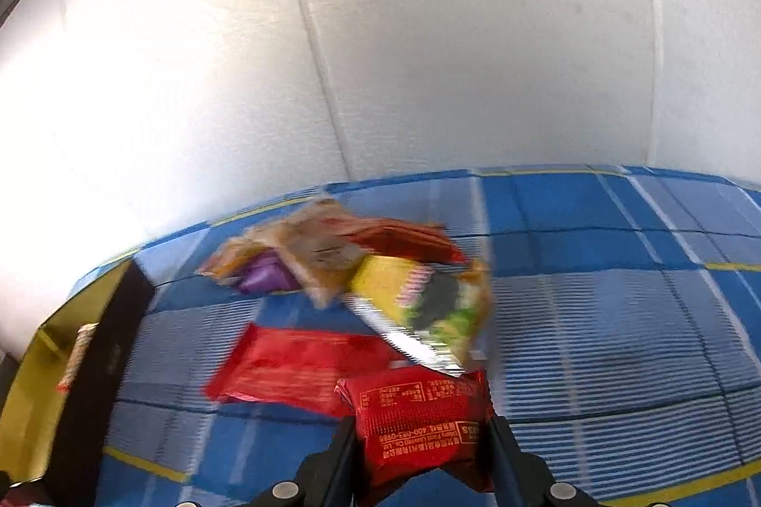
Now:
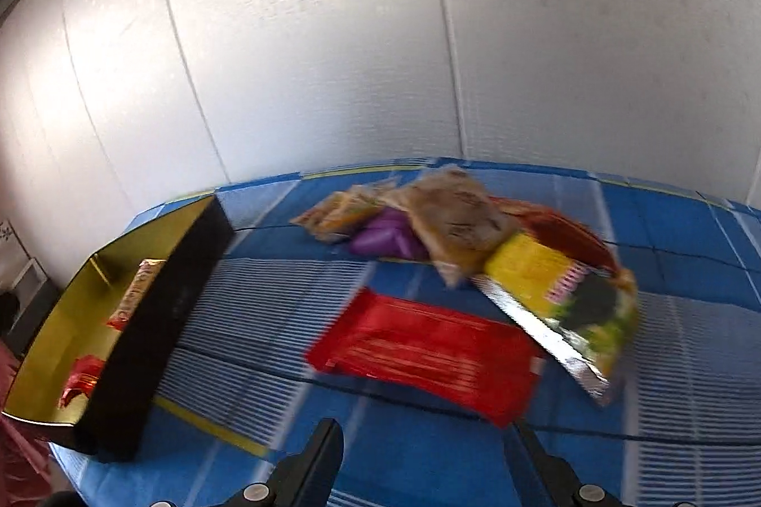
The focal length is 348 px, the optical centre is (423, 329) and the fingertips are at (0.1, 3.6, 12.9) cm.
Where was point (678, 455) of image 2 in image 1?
[553, 433]
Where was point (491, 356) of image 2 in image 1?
[348, 366]
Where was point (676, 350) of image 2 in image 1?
[548, 327]
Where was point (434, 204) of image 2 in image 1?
[301, 236]
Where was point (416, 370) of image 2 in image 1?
[288, 390]
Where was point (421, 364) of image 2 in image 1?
[291, 383]
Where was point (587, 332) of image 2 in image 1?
[435, 328]
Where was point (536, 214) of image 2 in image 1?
[368, 230]
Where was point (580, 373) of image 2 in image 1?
[436, 367]
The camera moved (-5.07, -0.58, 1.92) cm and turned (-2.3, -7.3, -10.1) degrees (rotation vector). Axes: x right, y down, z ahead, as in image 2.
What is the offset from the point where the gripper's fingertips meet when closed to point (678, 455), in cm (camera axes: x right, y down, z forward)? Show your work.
Match in image 1: (553, 433)
Lens distortion: too large to triangulate
Estimated depth ~ 12.4 cm
Right of the camera ~ 12.1 cm
Down from the camera ~ 6.0 cm
From the fingertips = (right, down, depth) - fingertips = (12.1, 6.0, 12.4) - (0.1, 3.6, 12.9) = (12.0, 2.4, -0.5) cm
Between the fingers? no
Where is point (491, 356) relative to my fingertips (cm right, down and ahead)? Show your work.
Match in image 1: (348, 366)
Lens distortion: small
Without the rotation = (348, 366) rotated by (2.3, 7.3, 10.1) degrees = (389, 342)
Shift in x = 389 - 491 = -102 px
Pixels from centre = 389 - 423 = -34 px
Depth = (focal length * move right - pixels from centre * move ahead) / shift = (348 * (-5.07) - (-34) * 1.92) / (-102) = (-1764.36 - (-65.28)) / (-102) = -1699.08 / (-102) = 16.7 cm
Right of the camera = (x - centre x) * depth / focal length = (491 - 423) * 16.7 / 348 = 3.3 cm
Down from the camera = (y - centre y) * depth / focal length = (356 - 329) * 16.7 / 348 = 1.3 cm
From the fingertips = (right, down, depth) - fingertips = (3.3, 1.3, 16.7) - (0.1, 3.6, 12.9) = (3.2, -2.3, 3.8) cm
Between the fingers? no
